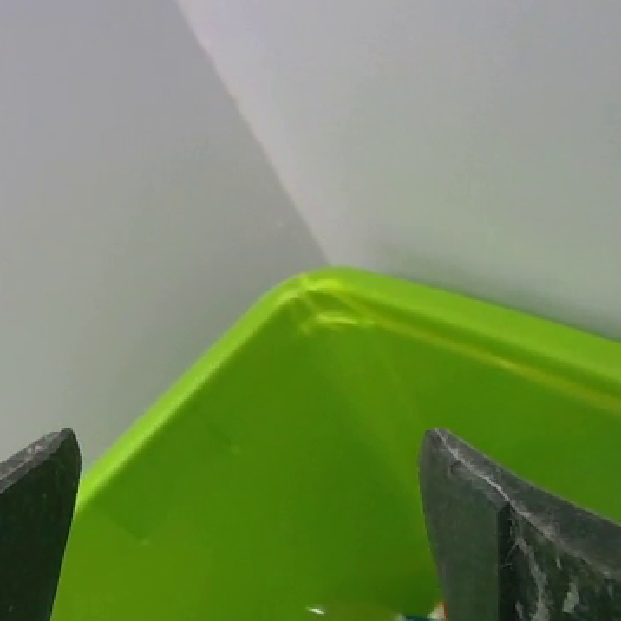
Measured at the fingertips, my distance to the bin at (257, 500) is eleven inches.
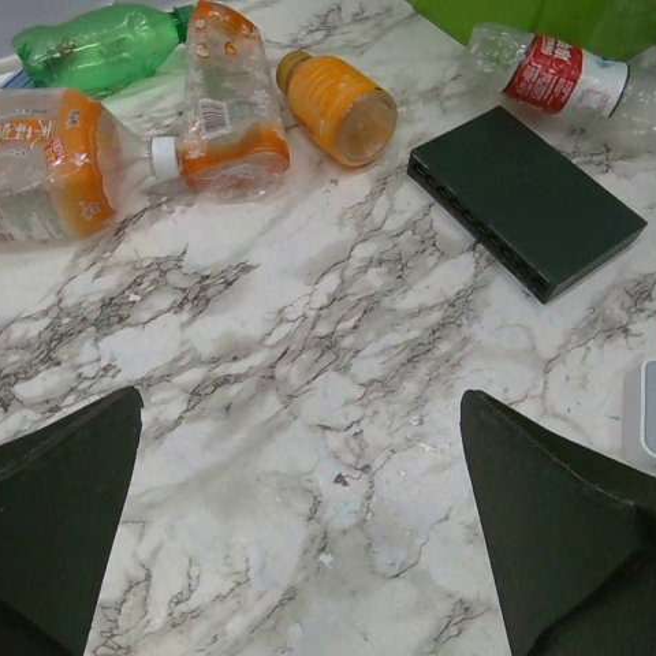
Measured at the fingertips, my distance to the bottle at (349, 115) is twelve inches.
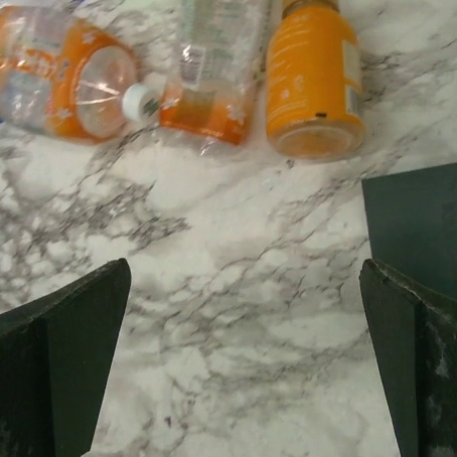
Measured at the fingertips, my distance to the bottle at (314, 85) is five inches.
